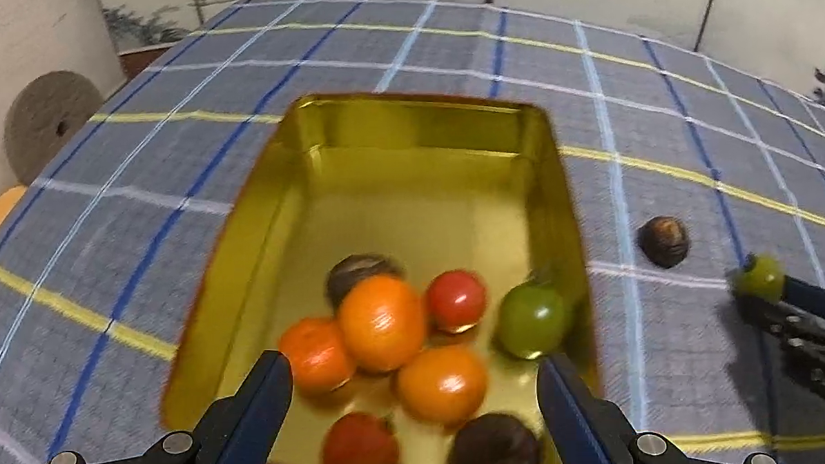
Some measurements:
Judging by the image, how wide do you think the green tomato near (535, 318) is? -> around 1.4 in
Which is further into the scene, the dark brown fruit near (493, 449) or the round grey disc near (71, 94)? -> the round grey disc
the depth at the green fruit near (761, 277)? -> around 7.9 in
